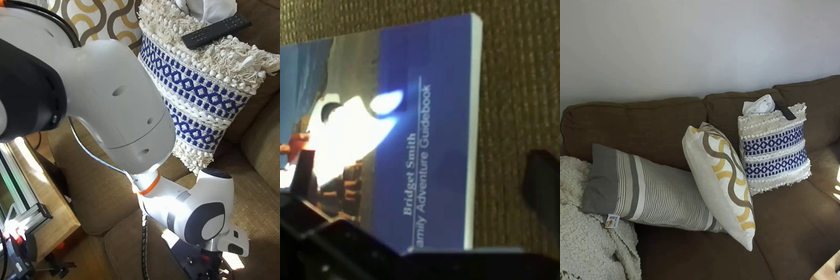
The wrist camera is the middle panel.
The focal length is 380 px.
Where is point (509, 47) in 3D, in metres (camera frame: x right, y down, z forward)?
(0.040, -0.042, 0.184)

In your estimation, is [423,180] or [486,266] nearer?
[486,266]

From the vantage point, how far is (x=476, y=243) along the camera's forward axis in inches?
7.33

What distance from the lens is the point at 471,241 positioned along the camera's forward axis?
7.26 inches

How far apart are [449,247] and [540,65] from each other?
91mm

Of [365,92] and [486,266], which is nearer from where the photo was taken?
[486,266]

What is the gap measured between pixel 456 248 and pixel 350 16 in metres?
0.145

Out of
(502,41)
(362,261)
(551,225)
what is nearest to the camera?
(362,261)

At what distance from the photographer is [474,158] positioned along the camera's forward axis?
0.186 metres

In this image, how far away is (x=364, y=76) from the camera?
216 mm

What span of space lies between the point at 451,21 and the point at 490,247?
0.109m

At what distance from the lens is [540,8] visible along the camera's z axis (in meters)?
0.179

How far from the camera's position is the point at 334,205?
8.68 inches

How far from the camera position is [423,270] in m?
0.082

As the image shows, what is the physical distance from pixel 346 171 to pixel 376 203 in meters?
0.027

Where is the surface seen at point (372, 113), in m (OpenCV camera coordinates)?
(-0.026, -0.015, 0.212)

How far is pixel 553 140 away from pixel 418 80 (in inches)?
2.72

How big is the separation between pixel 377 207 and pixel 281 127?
90 mm

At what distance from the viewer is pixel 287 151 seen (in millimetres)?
240

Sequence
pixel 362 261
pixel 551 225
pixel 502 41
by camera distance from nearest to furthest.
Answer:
pixel 362 261
pixel 551 225
pixel 502 41

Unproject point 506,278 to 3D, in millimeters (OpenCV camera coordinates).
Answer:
(19, 31, 94)

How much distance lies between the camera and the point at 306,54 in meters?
0.236

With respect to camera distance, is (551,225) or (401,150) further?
(401,150)
